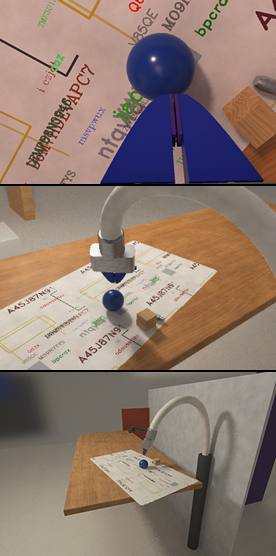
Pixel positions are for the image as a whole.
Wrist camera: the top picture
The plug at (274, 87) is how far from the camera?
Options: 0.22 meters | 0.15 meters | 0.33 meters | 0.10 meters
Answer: 0.22 meters
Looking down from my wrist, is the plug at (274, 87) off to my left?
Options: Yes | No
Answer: No
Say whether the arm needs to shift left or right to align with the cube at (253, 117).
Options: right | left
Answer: right
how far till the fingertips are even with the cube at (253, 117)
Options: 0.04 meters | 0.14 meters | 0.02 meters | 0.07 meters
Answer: 0.04 meters
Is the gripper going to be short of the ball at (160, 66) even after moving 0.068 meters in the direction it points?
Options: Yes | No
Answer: No
